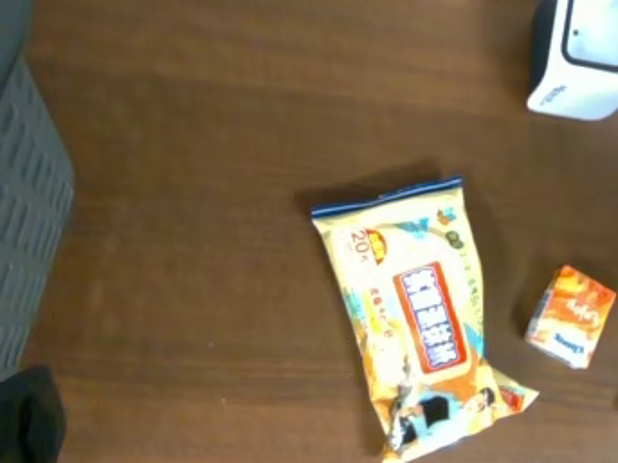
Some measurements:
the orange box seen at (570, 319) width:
58 millimeters.
